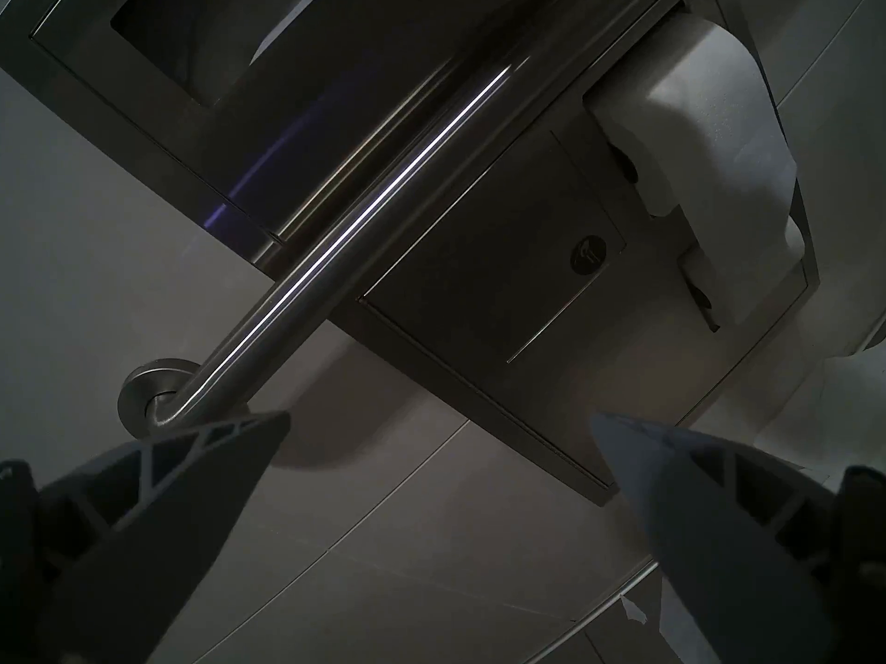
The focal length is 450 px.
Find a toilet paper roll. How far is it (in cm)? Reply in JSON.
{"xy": [685, 107], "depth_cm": 31.2}
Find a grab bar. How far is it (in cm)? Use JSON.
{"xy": [281, 330], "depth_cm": 26.7}
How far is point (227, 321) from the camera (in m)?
0.323
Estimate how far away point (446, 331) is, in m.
0.383
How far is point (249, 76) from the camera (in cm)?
25.9
